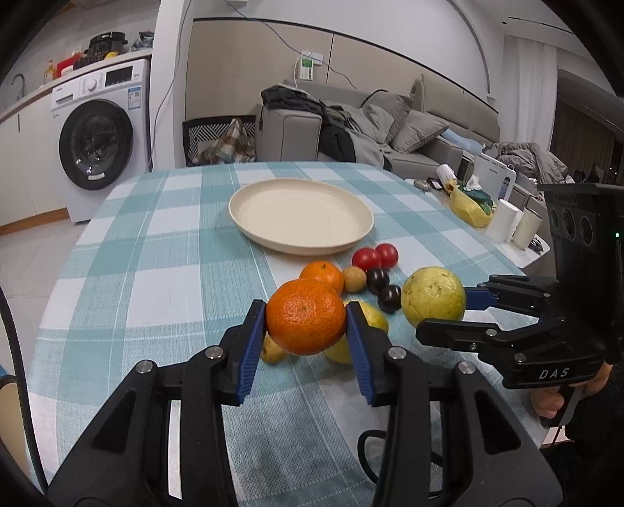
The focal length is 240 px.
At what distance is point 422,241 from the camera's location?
1.110 feet

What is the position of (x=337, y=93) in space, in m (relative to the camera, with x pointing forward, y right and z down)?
(1.548, 0.233, -1.133)

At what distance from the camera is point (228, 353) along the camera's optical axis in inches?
3.15

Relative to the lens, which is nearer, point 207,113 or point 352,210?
point 352,210

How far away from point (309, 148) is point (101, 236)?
97.0 cm

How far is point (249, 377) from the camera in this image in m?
0.078

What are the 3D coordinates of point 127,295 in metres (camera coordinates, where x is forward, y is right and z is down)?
(0.186, -0.178, 0.052)

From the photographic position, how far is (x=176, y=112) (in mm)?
1002

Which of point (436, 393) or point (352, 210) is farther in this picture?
point (352, 210)

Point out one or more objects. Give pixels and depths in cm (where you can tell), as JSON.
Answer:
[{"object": "orange", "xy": [323, 275]}, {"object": "plate", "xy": [300, 215], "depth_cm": 34.6}, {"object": "table", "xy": [156, 273], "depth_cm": 21.9}, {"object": "small round fruit", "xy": [354, 279], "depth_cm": 22.4}]

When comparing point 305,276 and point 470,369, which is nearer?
point 470,369

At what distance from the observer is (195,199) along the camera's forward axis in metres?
0.365

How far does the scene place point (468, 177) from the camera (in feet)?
3.757

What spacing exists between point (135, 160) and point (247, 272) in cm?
114.5

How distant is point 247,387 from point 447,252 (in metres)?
0.345

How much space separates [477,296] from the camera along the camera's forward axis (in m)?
0.153

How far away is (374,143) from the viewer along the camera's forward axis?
118.1cm

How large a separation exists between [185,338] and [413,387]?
0.173 metres
